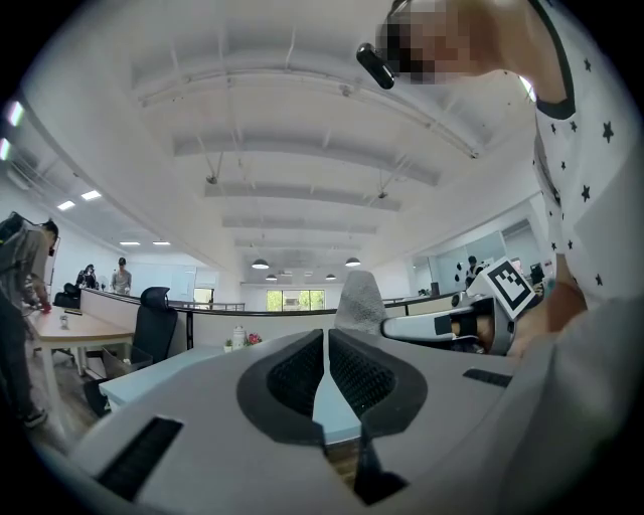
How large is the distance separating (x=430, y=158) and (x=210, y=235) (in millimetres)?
5745

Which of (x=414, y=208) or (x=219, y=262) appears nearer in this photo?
(x=414, y=208)

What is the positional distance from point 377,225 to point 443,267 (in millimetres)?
2793

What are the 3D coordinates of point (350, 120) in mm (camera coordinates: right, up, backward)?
(440, 2113, -1870)

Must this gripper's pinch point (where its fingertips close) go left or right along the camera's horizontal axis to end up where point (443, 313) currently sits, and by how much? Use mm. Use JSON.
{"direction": "right", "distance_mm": 130}

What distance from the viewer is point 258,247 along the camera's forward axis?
576.5 centimetres

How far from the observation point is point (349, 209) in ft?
14.460

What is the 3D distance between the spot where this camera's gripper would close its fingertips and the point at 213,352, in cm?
105.8

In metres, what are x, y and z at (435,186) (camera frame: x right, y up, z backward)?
(2.690, 1.657, -2.945)

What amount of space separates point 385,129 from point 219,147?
2.802 metres

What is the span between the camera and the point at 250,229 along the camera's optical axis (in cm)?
478.5

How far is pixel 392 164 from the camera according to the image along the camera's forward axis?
8.862 feet

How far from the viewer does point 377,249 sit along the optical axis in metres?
5.481

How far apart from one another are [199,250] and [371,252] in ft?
18.767

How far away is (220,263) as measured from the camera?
14.897ft

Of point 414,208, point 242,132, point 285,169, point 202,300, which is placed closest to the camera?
point 242,132

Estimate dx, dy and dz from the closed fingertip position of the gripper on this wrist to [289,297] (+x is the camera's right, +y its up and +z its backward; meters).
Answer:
(-1.351, -1.633, -5.860)

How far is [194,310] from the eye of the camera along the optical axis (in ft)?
2.953

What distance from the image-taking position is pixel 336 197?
384.7 cm

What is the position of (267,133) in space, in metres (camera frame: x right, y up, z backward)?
(-0.906, 2.020, -2.011)

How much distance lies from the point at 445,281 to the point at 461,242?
1447 millimetres

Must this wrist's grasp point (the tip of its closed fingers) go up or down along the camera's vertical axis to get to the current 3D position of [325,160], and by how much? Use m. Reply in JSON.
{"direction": "up", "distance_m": 1.826}

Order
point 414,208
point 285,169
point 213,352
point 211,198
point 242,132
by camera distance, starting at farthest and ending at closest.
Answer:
point 414,208 > point 211,198 > point 285,169 > point 242,132 > point 213,352

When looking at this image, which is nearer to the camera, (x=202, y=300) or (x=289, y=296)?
(x=202, y=300)

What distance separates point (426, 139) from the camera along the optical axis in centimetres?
198.6

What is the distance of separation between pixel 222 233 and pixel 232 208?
134.7 centimetres
